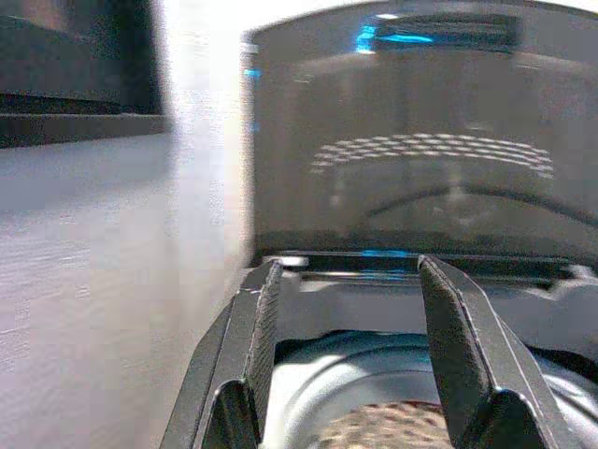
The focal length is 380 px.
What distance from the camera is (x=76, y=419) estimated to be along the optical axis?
408 millimetres

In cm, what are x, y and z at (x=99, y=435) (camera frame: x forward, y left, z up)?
(44.7, 24.0, -25.1)

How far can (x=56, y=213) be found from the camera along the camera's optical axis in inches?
14.27

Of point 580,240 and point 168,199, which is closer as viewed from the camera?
point 580,240

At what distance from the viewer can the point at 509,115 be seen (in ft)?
1.399

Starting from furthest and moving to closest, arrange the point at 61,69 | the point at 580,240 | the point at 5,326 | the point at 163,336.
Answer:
the point at 163,336 → the point at 580,240 → the point at 61,69 → the point at 5,326

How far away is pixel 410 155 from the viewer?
449 millimetres

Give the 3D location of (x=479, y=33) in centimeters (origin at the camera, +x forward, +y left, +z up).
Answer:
(39.8, -18.6, 20.0)

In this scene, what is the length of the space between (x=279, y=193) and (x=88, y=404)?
327mm

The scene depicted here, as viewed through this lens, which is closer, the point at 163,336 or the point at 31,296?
the point at 31,296

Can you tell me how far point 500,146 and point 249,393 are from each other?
453 mm

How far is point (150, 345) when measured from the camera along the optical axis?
591mm

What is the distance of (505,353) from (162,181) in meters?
0.614

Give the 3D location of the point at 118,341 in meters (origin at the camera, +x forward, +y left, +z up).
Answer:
(0.492, 0.239, -0.154)

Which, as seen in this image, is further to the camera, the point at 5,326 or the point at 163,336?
the point at 163,336

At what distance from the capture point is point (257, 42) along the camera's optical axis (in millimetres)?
439

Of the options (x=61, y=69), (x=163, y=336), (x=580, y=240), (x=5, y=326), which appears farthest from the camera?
(x=163, y=336)

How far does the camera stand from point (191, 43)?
23.84 inches

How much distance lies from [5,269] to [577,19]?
58.7 cm

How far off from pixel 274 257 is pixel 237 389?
42.4cm

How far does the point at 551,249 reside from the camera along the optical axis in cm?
46.7

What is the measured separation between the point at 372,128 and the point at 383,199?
0.087m

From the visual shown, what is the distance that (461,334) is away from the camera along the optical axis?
0.078 m
